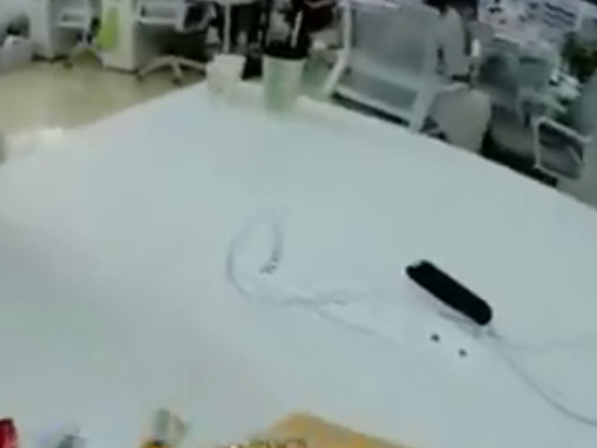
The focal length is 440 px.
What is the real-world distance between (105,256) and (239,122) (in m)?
0.455

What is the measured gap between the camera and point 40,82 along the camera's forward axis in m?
3.281

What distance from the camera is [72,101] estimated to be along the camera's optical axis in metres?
2.971

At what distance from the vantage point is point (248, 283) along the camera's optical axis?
469mm

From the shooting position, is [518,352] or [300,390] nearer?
[300,390]

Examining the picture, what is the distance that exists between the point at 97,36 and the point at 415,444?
4.221 m

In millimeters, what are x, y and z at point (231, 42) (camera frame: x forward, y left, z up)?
(3666, 562, 1610)

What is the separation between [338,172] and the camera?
2.353ft

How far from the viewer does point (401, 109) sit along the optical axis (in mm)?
1841

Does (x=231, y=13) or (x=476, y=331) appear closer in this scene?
(x=476, y=331)

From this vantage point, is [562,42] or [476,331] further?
[562,42]

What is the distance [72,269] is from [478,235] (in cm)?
55.3

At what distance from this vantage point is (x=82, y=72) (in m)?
3.580

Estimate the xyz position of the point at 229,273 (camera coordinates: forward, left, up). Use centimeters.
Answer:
(47.7, 7.5, -5.4)

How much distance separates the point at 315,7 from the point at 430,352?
13.437ft

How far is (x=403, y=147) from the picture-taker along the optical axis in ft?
2.829

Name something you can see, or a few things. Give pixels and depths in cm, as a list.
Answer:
- black remote [445, 294]: 48.5 cm

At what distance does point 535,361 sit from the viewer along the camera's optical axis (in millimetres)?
430
